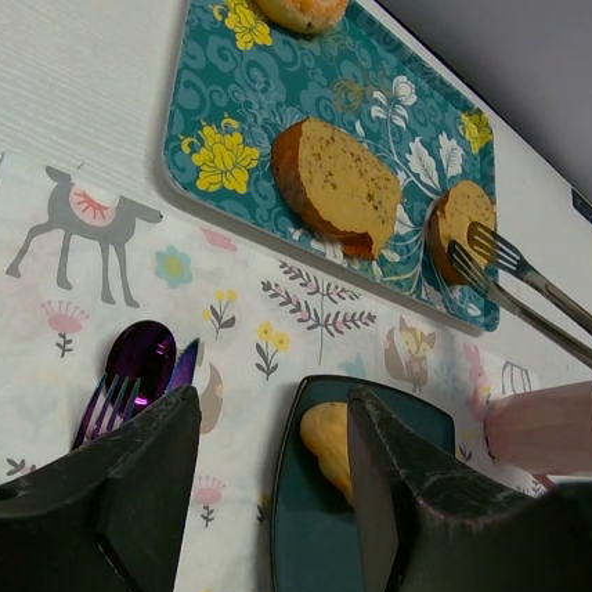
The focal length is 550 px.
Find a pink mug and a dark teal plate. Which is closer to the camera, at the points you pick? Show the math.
Pink mug: at (567, 429), depth ≈ 44.8 cm
Dark teal plate: at (316, 549), depth ≈ 34.4 cm
Depths: 34.4 < 44.8
Answer: dark teal plate
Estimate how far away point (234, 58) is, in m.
0.402
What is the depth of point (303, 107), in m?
0.439
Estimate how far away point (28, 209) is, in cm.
29.0
